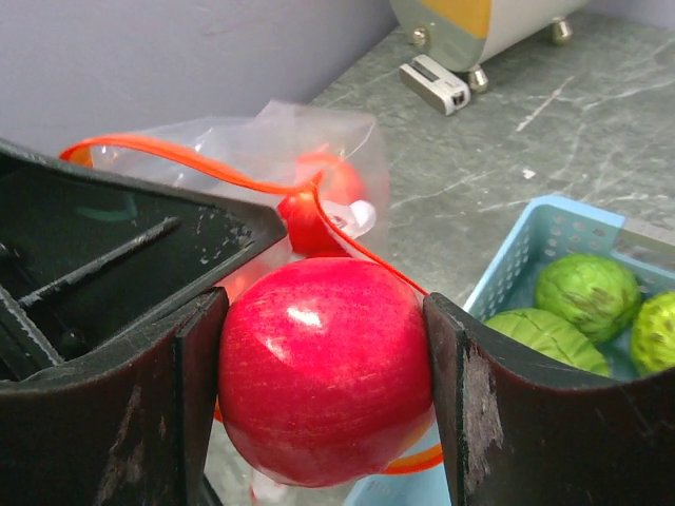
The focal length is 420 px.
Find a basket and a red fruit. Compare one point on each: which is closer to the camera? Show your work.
Basket: at (554, 227), depth ≈ 33.2 cm
Red fruit: at (324, 382), depth ≈ 11.2 cm
Depths: 11.2 < 33.2
Closer: red fruit
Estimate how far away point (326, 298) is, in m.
0.125
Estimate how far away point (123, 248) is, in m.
0.122
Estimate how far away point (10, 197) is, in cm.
11.2
